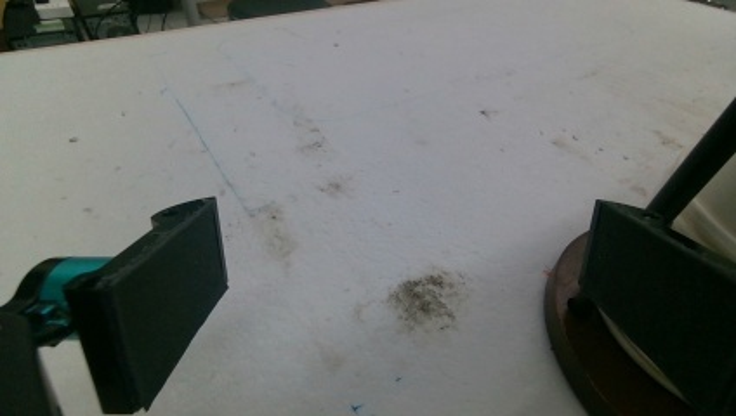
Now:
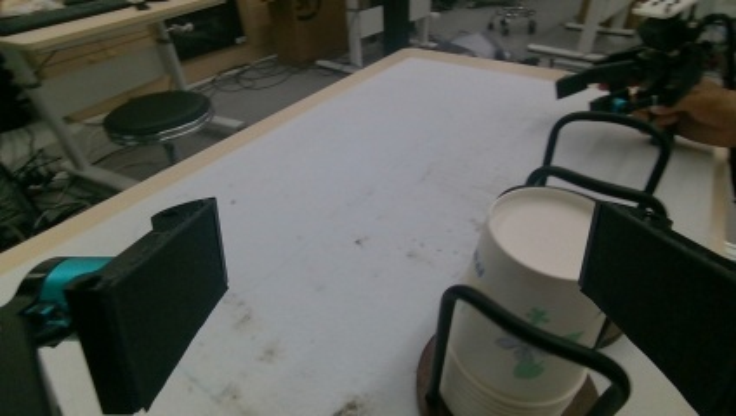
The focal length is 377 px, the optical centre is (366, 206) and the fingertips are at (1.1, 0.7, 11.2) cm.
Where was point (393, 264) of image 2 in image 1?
[530, 146]
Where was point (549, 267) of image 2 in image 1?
out of view
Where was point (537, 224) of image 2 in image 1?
out of view
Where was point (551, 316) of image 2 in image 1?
out of view
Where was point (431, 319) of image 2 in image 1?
[580, 219]
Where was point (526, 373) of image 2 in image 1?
out of view
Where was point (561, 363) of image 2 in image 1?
out of view
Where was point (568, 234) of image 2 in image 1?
out of view
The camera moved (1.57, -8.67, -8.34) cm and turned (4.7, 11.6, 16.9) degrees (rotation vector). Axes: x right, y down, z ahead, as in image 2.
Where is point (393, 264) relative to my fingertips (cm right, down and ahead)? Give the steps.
In image 1: (530, 146)
Lens distortion: small
Without the rotation = (530, 146) rotated by (-4.7, -11.6, -16.9) degrees = (427, 149)
Parallax in y = 149 - 264 = -115 px
Pixels from centre = 149 - 206 = -57 px
Depth = (focal length × move down - pixels from centre × move ahead) / parallax = (377 × (-8.67) - (-57) × (-8.34)) / (-115) = (-3268.59 - 475.38) / (-115) = -3743.97 / (-115) = 32.6 cm
Right of the camera = (x - centre x) × depth / focal length = (393 - 366) × 32.6 / 377 = 2.3 cm
Down from the camera = (y - centre y) × depth / focal length = (264 - 206) × 32.6 / 377 = 5.0 cm
From the fingertips = (right, down, depth) - fingertips = (2.3, 5.0, 32.6) - (1.1, 0.7, 11.2) = (1.2, 4.3, 21.4) cm
Between the fingers? no
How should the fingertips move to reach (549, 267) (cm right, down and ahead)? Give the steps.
In image 1: out of view, so can't triangulate
Estimated depth ≈ 13.3 cm
Right of the camera = (x - centre x) × depth / focal length = (549 - 366) × 13.3 / 377 = 6.5 cm
Down from the camera = (y - centre y) × depth / focal length = (267 - 206) × 13.3 / 377 = 2.2 cm
From the fingertips = (right, down, depth) - fingertips = (6.5, 2.2, 13.3) - (1.1, 0.7, 11.2) = (5.4, 1.5, 2.1) cm
Between the fingers? no
